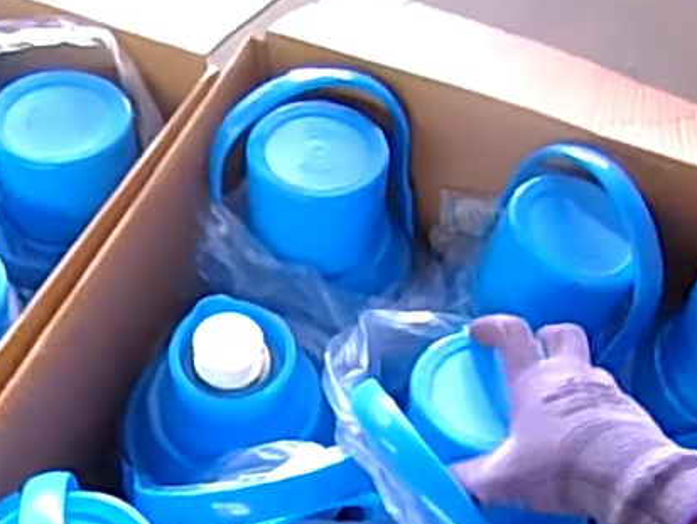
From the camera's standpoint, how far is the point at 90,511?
1.713 ft

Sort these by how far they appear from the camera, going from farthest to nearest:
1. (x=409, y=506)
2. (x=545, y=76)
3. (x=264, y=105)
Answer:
(x=545, y=76), (x=264, y=105), (x=409, y=506)

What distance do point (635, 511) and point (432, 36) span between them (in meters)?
0.564

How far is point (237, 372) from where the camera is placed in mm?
631

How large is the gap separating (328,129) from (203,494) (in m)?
0.286

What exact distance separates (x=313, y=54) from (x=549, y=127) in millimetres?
196

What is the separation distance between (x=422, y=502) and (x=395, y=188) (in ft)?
1.017

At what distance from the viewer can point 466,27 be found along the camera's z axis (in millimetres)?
956

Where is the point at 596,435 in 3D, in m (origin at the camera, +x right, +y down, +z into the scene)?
(0.121, 0.085, 0.483)

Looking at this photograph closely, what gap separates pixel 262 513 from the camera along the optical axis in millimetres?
577

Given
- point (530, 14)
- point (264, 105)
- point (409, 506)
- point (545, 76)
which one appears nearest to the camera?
point (409, 506)

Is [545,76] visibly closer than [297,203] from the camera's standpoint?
No

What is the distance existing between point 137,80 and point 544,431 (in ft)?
1.403

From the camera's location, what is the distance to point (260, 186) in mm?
708

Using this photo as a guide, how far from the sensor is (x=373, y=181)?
725mm

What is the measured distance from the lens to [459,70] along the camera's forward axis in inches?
32.77

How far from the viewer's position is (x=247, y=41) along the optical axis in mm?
767

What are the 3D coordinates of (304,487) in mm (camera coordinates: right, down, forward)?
(-26, 131, 578)

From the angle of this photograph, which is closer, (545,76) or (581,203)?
(581,203)

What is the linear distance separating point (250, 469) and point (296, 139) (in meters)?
0.247

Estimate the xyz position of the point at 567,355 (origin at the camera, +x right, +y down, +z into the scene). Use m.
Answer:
(0.129, 0.055, 0.579)

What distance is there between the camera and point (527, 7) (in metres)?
1.668

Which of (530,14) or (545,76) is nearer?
(545,76)
